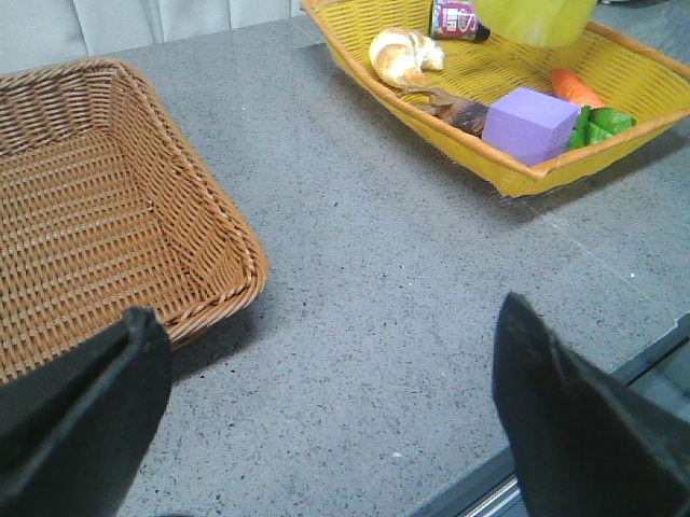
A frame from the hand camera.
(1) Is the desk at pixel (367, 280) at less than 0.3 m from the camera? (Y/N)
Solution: N.
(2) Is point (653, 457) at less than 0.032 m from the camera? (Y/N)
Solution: N.
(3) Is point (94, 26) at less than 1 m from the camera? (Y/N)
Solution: Y.
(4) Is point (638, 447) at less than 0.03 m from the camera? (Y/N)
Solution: N.
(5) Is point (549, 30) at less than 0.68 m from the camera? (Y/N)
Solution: Y.
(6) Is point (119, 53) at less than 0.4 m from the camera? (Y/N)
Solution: N.
